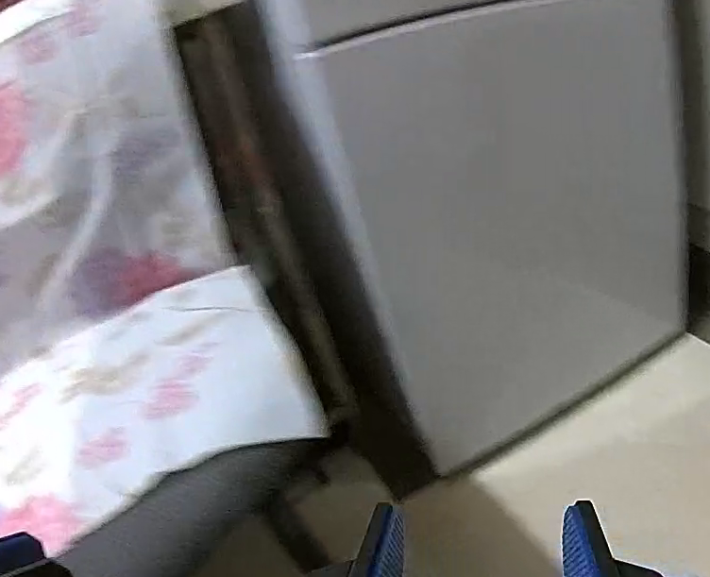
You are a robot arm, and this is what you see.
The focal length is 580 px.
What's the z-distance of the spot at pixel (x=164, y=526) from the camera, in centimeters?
25.3 cm
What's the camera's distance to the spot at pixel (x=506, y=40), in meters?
0.592 m
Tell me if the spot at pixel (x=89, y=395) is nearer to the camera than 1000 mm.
yes
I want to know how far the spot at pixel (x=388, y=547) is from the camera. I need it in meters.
0.099 m
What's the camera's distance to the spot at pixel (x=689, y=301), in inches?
36.3 in
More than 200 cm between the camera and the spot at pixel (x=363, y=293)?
no
